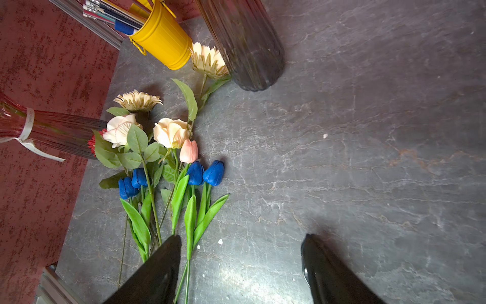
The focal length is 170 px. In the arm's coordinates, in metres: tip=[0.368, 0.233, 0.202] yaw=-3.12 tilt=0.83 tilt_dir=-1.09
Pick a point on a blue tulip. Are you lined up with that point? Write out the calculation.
Blue tulip: at (213, 174)
Where the gripper would land if it went straight down: (294, 216)
Error right in the picture ≈ -0.129 m
Error up in the picture ≈ 0.061 m
Picture right, in the arm's axes = (cos(yaw), sin(yaw)) = (cos(-3.12), sin(-3.12)) = (-1.000, -0.022)
Picture up, in the arm's axes = (-sin(yaw), cos(yaw)) = (0.022, -1.000)
Move = error right × picture right + error up × picture up = -0.129 × (-1.000, -0.022) + 0.061 × (0.022, -1.000) = (0.130, -0.058) m
Target = tip + move = (0.368, 0.233) + (0.130, -0.058) = (0.498, 0.175) m
Length of the move = √(0.130² + (-0.058)²) = 0.142 m
Lined up (within 0.02 m)? 0.142 ≥ 0.02, so no
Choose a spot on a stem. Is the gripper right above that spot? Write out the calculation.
Stem: at (184, 272)
Where the gripper would land if it went straight down: (294, 216)
Error right in the picture ≈ -0.201 m
Error up in the picture ≈ -0.101 m
Picture right, in the arm's axes = (cos(yaw), sin(yaw)) = (cos(-3.12), sin(-3.12)) = (-1.000, -0.022)
Picture up, in the arm's axes = (-sin(yaw), cos(yaw)) = (0.022, -1.000)
Move = error right × picture right + error up × picture up = -0.201 × (-1.000, -0.022) + (-0.101) × (0.022, -1.000) = (0.199, 0.105) m
Target = tip + move = (0.368, 0.233) + (0.199, 0.105) = (0.567, 0.338) m
Length of the move = √(0.199² + 0.105²) = 0.225 m
Lined up (within 0.02 m)? 0.225 ≥ 0.02, so no
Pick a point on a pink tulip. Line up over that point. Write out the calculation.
Pink tulip: at (188, 156)
Where the gripper would land if it went straight down: (294, 216)
Error right in the picture ≈ -0.188 m
Error up in the picture ≈ 0.095 m
Picture right, in the arm's axes = (cos(yaw), sin(yaw)) = (cos(-3.12), sin(-3.12)) = (-1.000, -0.022)
Picture up, in the arm's axes = (-sin(yaw), cos(yaw)) = (0.022, -1.000)
Move = error right × picture right + error up × picture up = -0.188 × (-1.000, -0.022) + 0.095 × (0.022, -1.000) = (0.190, -0.091) m
Target = tip + move = (0.368, 0.233) + (0.190, -0.091) = (0.558, 0.142) m
Length of the move = √(0.190² + (-0.091)²) = 0.211 m
Lined up already (within 0.02 m)? 0.211 ≥ 0.02, so no
